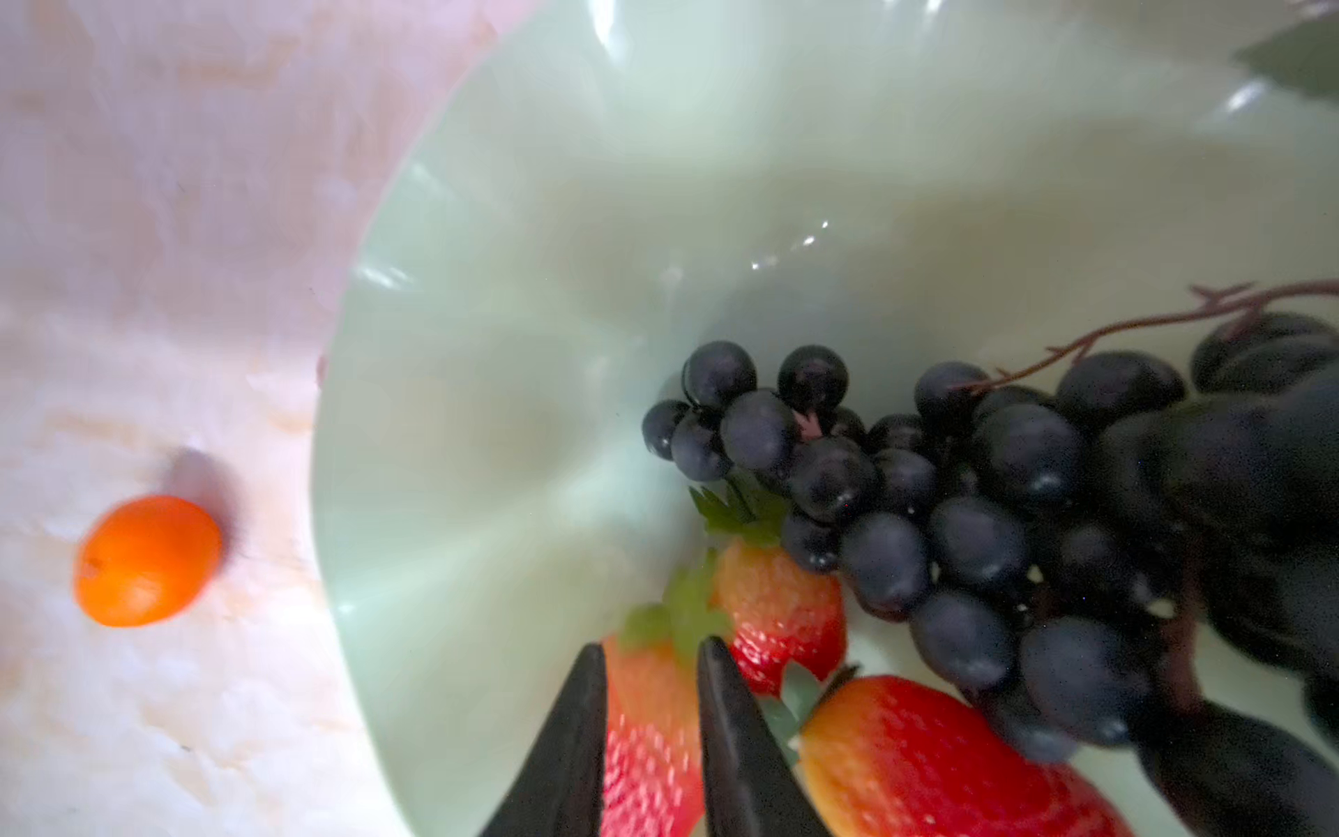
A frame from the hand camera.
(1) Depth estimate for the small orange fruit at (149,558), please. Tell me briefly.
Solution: The small orange fruit at (149,558) sits about 16.3 cm away.
